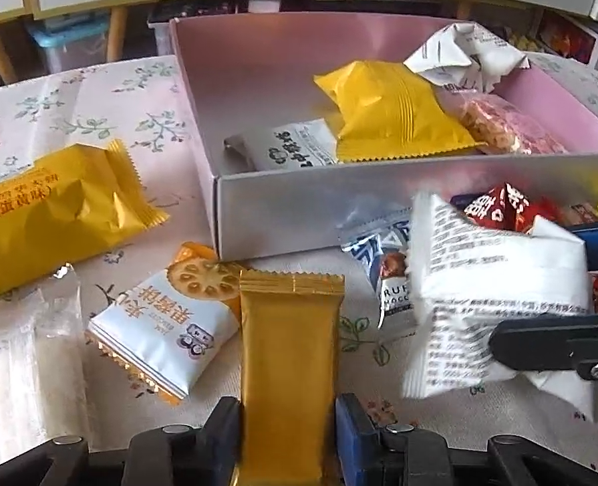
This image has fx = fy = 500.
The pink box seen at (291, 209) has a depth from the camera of 8.2 in.
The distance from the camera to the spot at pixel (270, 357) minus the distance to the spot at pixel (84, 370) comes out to -1.1 in.
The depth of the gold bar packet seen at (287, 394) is 5.7 in.
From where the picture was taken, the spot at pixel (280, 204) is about 8.1 in away.
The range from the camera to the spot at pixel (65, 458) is 3.2 in.
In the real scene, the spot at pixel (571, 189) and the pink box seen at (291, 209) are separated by 6.3 in, point to point.
